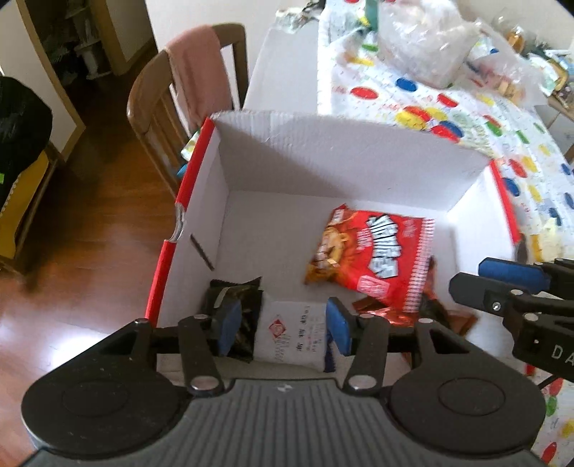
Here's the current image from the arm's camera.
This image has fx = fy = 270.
Query: If the white packet at x=291, y=334 were pulled directly toward the wooden chair at x=161, y=108, would it move to the left or right in the image?
Result: Left
Query: Measuring horizontal pixel position from the image's left edge, is the wooden chair at x=161, y=108 farther from that edge than the white packet at x=291, y=334?
Result: No
Query: With only the camera's flash as light, would the wooden chair at x=161, y=108 receive more flash light than the white packet at x=291, y=334?
Result: No
